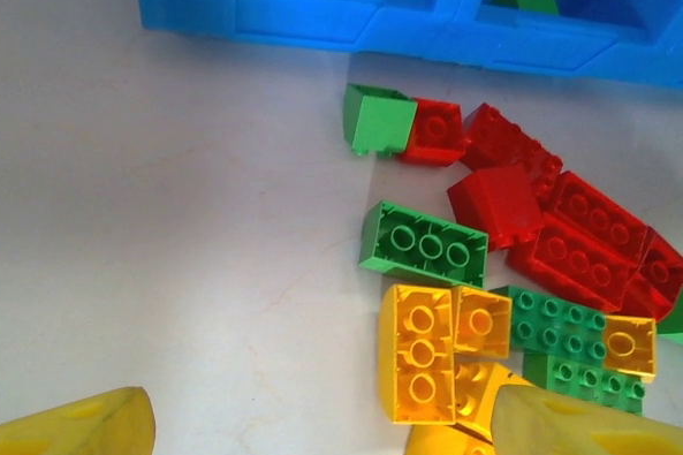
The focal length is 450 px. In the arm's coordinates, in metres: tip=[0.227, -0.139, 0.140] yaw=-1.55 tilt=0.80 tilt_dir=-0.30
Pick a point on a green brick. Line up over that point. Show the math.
Green brick: at (410, 244)
Going straight down, the gripper lands at: (239, 395)
Gap right in the picture ≈ 0.081 m
Gap up in the picture ≈ 0.072 m
Picture right, in the arm's axes = (cos(yaw), sin(yaw)) = (cos(-1.55), sin(-1.55)) = (0.021, -1.000)
Picture up, in the arm's axes = (-sin(yaw), cos(yaw)) = (1.000, 0.021)
Move = gap right × picture right + gap up × picture up = 0.081 × (0.021, -1.000) + 0.072 × (1.000, 0.021) = (0.074, -0.079) m
New position = tip + move = (0.227, -0.139) + (0.074, -0.079) = (0.301, -0.218) m
Distance to move = √(0.074² + (-0.079)²) = 0.108 m
Already lined up (within 0.02 m)? 0.108 ≥ 0.02, so no
